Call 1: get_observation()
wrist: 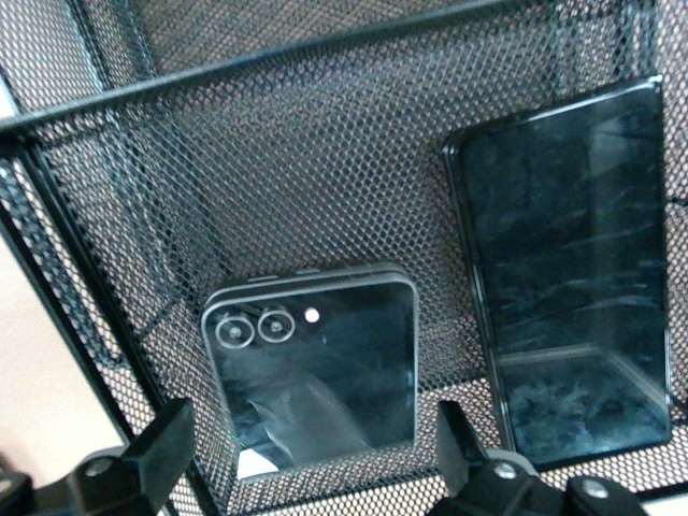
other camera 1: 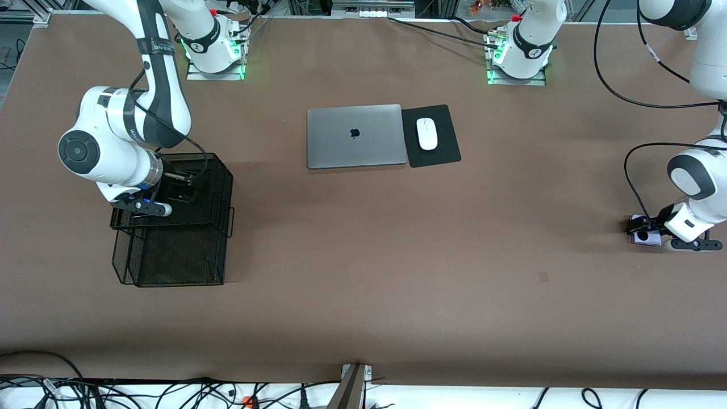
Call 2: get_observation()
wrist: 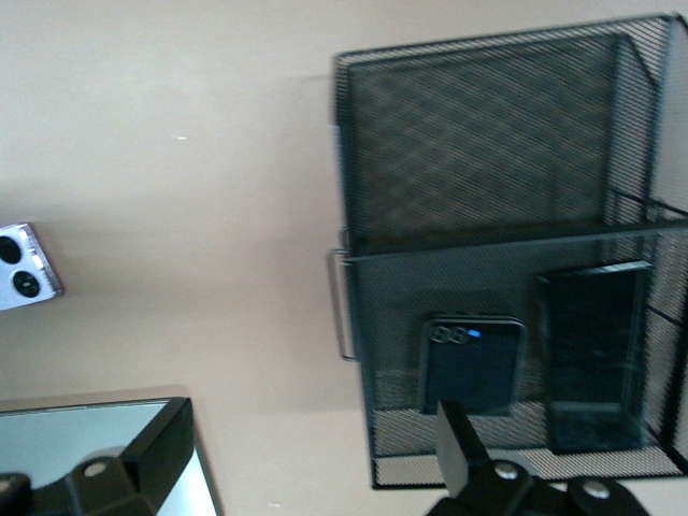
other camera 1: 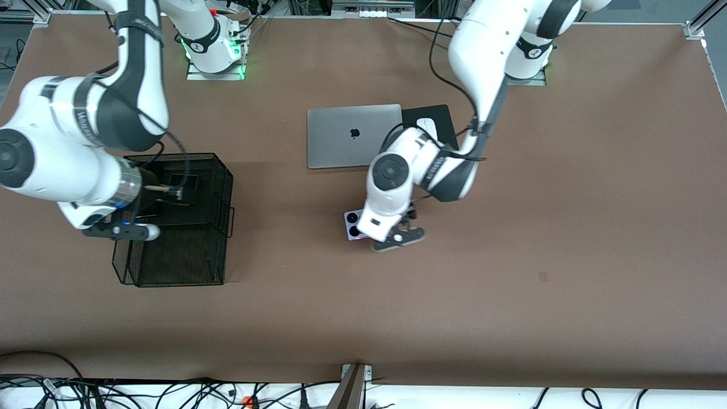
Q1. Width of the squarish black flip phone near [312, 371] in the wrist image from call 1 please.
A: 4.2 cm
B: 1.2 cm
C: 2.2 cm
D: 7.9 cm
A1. D: 7.9 cm

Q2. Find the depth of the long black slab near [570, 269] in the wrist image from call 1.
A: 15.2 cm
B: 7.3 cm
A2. A: 15.2 cm

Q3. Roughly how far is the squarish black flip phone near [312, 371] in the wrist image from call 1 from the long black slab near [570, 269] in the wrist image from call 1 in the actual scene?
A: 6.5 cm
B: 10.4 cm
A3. B: 10.4 cm

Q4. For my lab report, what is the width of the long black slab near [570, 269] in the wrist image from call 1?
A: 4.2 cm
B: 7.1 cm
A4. B: 7.1 cm

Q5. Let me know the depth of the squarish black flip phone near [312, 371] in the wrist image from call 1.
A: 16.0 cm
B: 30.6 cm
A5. A: 16.0 cm

